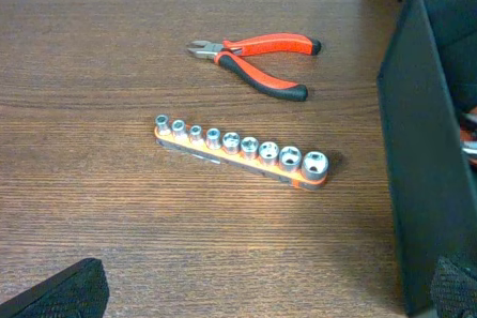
is the gripper right of the socket rail at (240, 151)
[1] No [2] Yes
-> 2
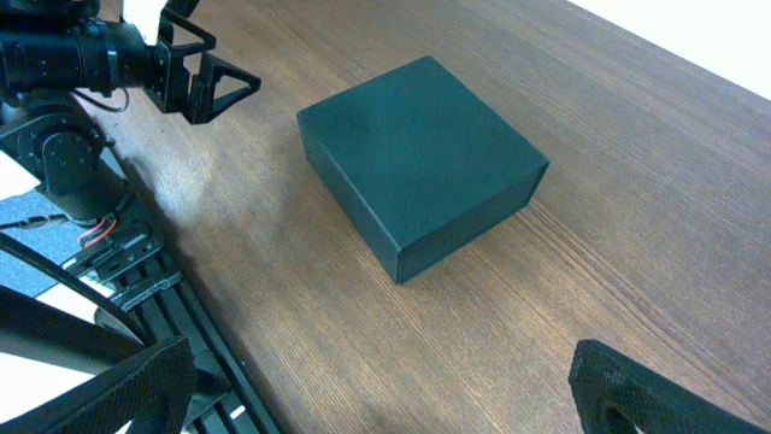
is the gripper right of the box at (416, 163)
[1] Yes [2] No
-> 2
